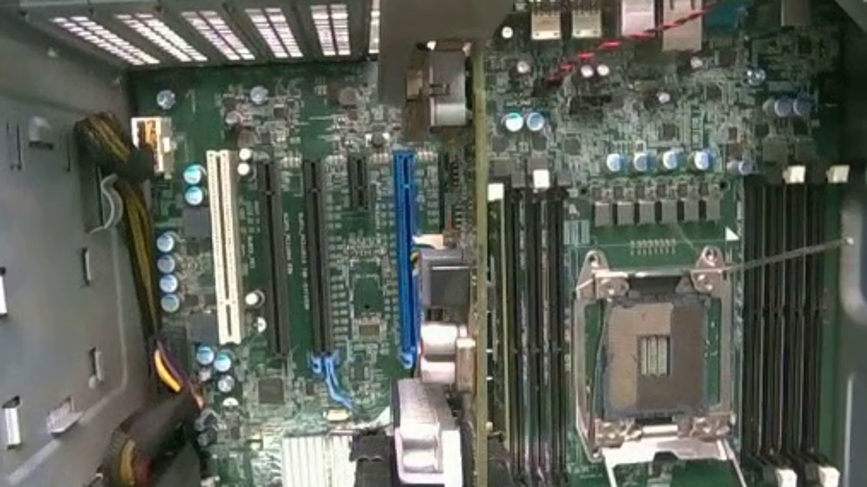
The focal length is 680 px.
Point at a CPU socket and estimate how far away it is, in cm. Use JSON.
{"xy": [654, 356], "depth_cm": 32.0}
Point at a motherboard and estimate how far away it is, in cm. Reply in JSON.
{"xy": [654, 277], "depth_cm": 31.4}
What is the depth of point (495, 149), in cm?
30.8
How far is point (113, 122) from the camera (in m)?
0.239
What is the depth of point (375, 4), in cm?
21.4
